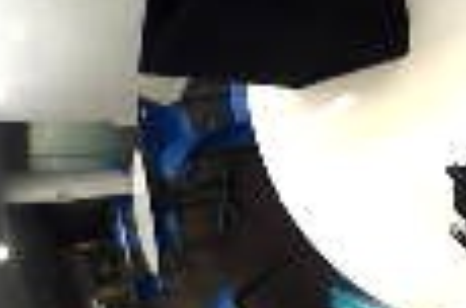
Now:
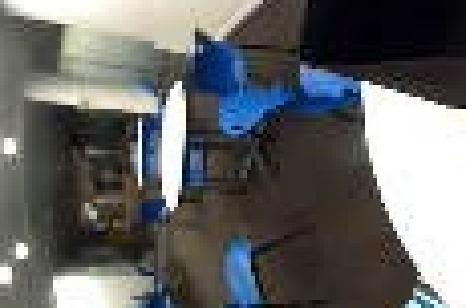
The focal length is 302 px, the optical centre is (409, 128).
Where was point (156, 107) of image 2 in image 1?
[128, 185]
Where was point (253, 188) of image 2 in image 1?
[229, 238]
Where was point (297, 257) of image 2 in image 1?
[274, 293]
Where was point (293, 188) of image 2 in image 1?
[264, 226]
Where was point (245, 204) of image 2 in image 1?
[223, 255]
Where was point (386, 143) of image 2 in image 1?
[269, 137]
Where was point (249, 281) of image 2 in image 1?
out of view
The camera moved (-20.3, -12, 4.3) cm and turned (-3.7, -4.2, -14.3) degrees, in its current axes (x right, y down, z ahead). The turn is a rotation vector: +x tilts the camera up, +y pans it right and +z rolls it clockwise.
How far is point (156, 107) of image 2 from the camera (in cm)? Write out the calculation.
In image 1: (128, 185)
Lens distortion: too large to triangulate
Estimated depth ≈ 404.2 cm
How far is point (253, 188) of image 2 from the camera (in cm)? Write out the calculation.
In image 1: (229, 238)
Lens distortion: too large to triangulate
Estimated depth ≈ 254.9 cm
